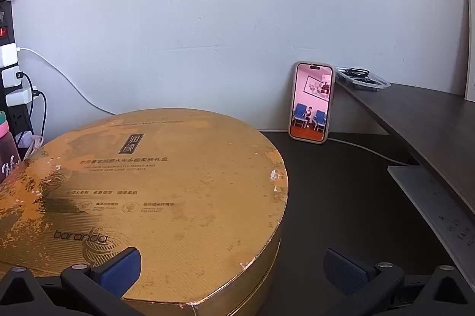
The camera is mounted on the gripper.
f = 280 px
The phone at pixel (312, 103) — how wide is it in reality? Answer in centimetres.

I'd estimate 7.7 centimetres.

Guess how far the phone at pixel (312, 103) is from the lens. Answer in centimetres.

52.6 centimetres.

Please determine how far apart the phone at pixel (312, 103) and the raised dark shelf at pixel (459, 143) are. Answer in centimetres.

Close to 30.5 centimetres.

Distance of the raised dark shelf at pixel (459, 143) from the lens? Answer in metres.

About 0.273 metres from the camera.

